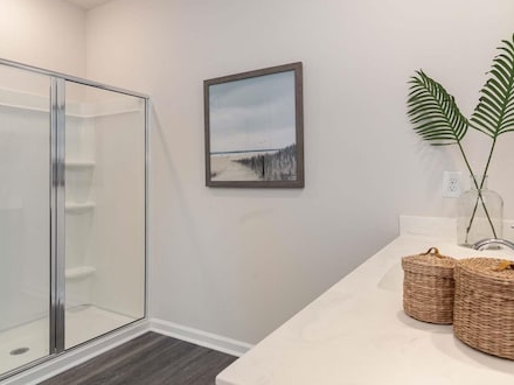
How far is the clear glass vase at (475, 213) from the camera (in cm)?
150.7
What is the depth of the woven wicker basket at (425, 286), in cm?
73.8
